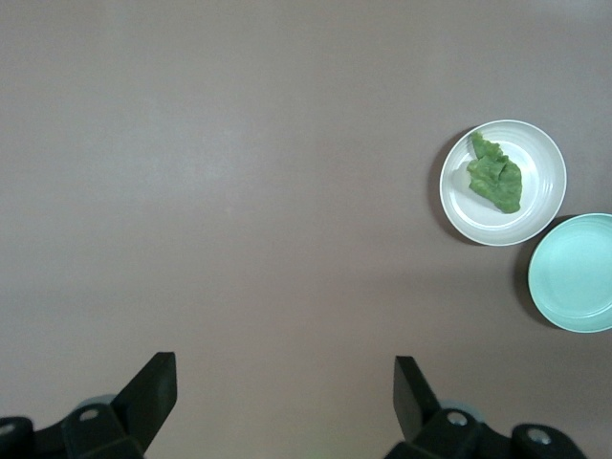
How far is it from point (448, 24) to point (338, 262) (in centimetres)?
41.7

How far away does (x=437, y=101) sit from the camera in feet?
1.941

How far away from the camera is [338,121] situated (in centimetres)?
59.9

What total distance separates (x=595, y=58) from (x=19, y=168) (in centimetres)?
95.5

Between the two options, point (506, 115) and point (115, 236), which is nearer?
point (506, 115)

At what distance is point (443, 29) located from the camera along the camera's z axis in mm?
578

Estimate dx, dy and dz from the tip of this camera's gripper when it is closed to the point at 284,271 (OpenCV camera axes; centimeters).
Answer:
(-3.1, 0.1, 46.8)

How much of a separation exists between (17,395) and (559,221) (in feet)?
3.286

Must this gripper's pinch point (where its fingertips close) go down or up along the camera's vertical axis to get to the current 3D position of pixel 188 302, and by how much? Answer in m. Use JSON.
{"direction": "down", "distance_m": 0.058}

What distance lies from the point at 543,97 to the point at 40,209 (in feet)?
2.805

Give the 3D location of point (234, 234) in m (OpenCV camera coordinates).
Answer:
(-0.125, 0.002, 0.627)

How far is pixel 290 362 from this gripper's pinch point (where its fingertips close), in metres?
0.515

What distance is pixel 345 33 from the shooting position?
58.3cm

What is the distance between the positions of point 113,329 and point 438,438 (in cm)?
68.5

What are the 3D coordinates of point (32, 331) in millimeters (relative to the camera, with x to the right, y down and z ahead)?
(-495, 175, 658)

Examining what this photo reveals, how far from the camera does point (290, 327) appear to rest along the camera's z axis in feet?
2.112

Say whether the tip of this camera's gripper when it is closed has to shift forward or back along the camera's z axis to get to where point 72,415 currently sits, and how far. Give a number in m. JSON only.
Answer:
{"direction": "back", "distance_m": 0.058}

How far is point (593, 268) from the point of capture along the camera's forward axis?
0.609m

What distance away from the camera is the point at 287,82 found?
0.594 metres

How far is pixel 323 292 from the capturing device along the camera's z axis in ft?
2.082

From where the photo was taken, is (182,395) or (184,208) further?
(182,395)

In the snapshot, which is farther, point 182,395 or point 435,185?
point 182,395

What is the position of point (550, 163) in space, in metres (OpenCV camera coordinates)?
(0.380, -0.111, 0.578)

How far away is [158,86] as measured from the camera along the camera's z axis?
1.969 ft

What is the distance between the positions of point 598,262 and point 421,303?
0.296 metres
